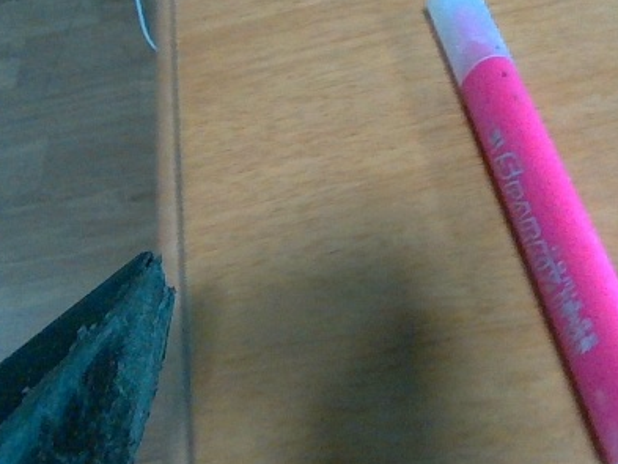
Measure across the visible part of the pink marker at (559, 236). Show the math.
Physical span ≈ 1.6 cm
Opposite edges: (522, 255), (591, 221)
Span in pixels = sqrt((591 - 522)^2 + (255 - 221)^2) = 77 px
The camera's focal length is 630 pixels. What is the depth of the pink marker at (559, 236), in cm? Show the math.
Distance = focal length * physical span / span in pixels = 630 * 1.6 / 77 = 13.1 cm
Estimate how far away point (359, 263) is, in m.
0.151
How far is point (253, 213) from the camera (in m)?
0.163
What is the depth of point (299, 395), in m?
0.135
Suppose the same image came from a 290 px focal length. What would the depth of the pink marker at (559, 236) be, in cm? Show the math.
Distance = focal length * physical span / span in pixels = 290 * 1.6 / 77 = 6.0 cm
